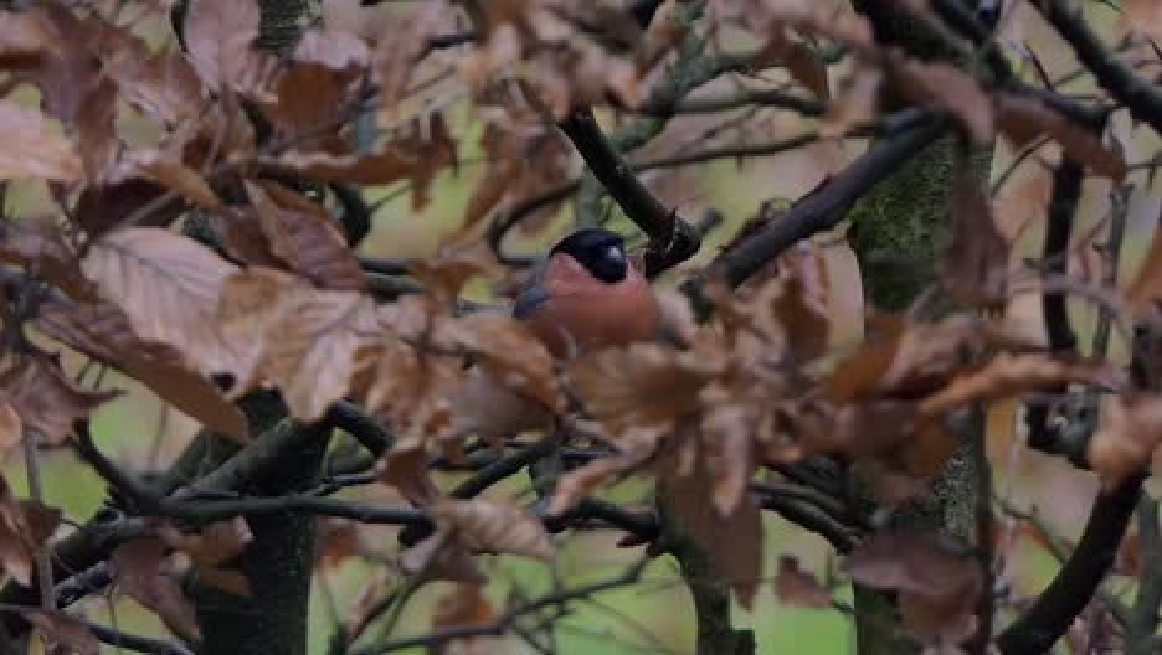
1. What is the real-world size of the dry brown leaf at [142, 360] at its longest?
The estimated length of the dry brown leaf at [142, 360] is 0.09 m.
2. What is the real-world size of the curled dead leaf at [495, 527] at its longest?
The estimated length of the curled dead leaf at [495, 527] is 0.05 m.
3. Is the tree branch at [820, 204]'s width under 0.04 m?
Yes
